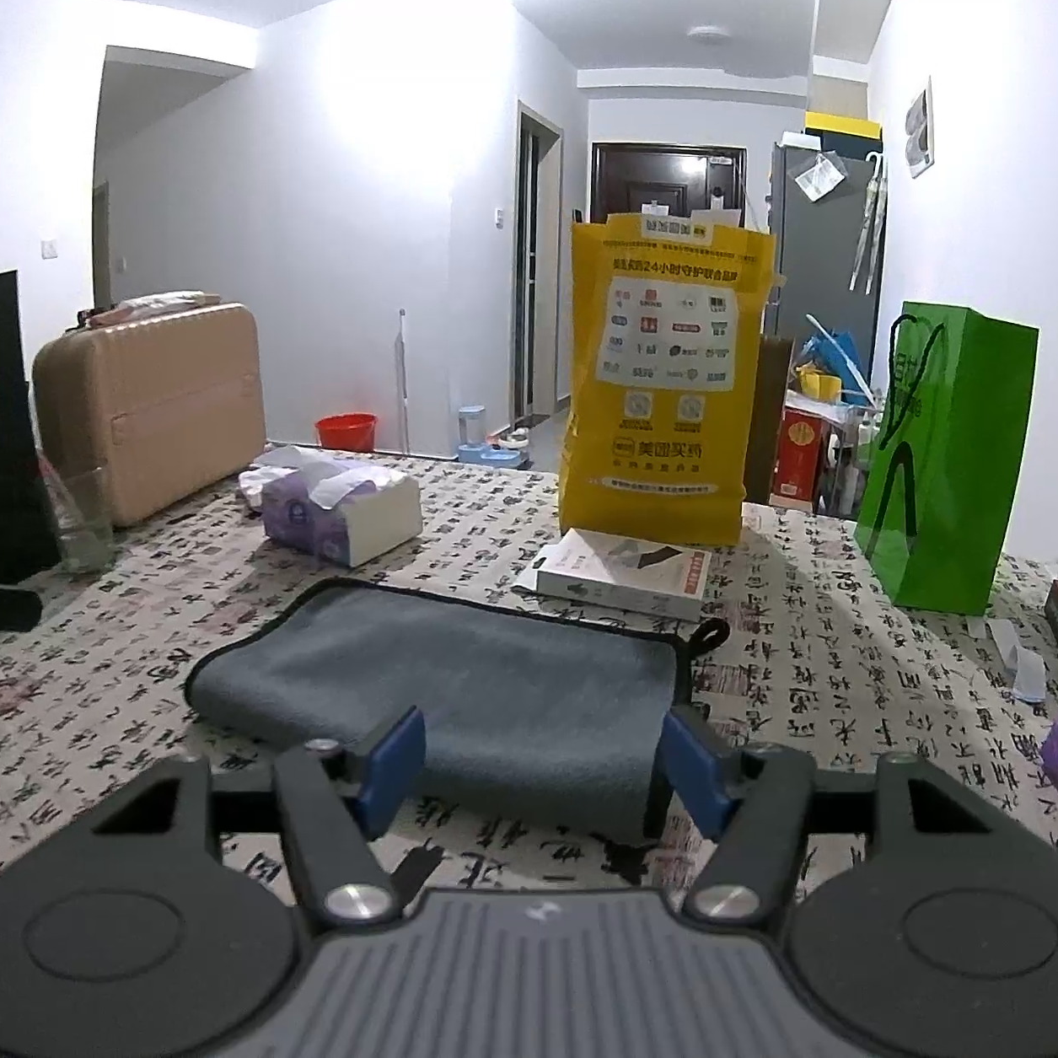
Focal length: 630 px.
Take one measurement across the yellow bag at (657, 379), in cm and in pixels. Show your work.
Physical size ≈ 16.6 cm
Edge pixels: (572, 372), (754, 387)
Size in the image = √((754 - 572)² + (387 - 372)²) = 183 px
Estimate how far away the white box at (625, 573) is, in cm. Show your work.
Physical size ≈ 13.3 cm
Edge pixels: (543, 559), (706, 587)
Size in the image = √((706 - 543)² + (587 - 559)²) = 165 px
Distance from the camera = focal length × physical size / size in the image = 630 × 13.3 / 165 = 50.8 cm
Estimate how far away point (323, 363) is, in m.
3.06
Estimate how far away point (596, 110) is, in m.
3.90
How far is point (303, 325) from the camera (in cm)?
300.1
